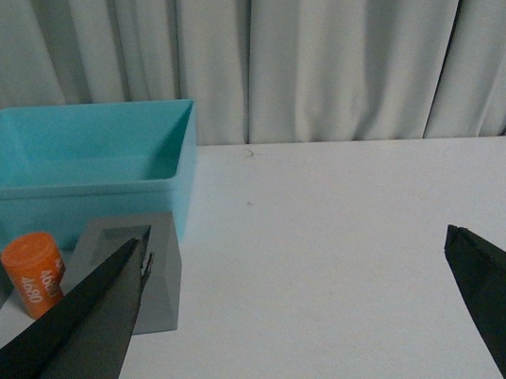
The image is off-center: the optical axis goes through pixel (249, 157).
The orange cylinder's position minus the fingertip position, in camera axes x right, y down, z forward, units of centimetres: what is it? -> (-21.0, 7.4, 24.7)
